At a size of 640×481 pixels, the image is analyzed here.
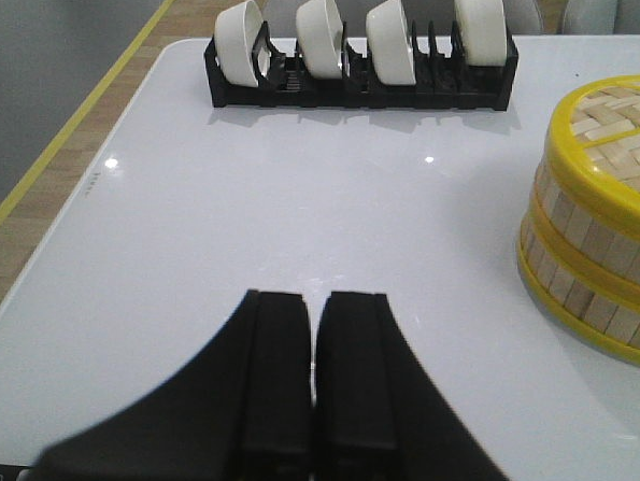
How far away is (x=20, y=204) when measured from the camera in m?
1.848

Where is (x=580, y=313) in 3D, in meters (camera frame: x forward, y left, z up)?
(0.438, -0.211, -0.059)

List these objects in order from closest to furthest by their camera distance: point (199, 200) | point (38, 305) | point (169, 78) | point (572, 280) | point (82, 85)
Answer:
point (572, 280), point (38, 305), point (199, 200), point (169, 78), point (82, 85)

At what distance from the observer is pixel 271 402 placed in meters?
0.081

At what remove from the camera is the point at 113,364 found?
451mm

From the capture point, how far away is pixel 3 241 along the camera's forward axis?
1718mm

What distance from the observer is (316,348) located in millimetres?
100

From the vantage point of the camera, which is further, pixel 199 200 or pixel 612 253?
pixel 199 200

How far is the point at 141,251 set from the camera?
0.542 metres

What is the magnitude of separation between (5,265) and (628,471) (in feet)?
5.691

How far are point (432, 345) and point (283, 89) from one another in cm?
42.7

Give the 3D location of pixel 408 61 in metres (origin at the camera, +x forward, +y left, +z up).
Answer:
(0.664, -0.113, 0.228)

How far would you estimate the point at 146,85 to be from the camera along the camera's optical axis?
0.788 m

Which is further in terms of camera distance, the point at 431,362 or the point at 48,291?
the point at 48,291

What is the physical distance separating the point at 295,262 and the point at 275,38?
52.2cm

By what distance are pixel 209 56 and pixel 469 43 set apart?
0.339 metres

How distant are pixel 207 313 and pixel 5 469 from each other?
0.603 ft

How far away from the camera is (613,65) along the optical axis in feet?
2.542

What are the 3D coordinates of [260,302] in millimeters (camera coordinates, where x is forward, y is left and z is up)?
(109, 12, -13)

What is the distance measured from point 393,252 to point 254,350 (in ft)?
1.447

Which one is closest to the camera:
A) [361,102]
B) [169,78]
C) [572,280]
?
[572,280]

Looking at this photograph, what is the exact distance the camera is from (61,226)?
0.574m
